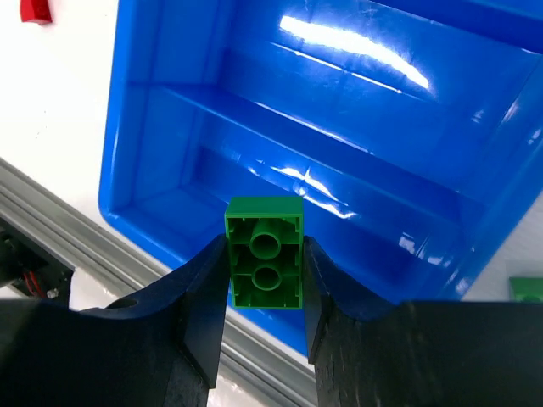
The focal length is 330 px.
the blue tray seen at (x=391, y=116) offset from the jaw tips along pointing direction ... 0.084 meters.
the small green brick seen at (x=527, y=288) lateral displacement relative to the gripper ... 0.149 meters right.
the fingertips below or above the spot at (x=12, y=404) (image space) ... Above.
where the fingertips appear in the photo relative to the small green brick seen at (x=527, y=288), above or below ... Above.
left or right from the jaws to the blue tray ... Right.
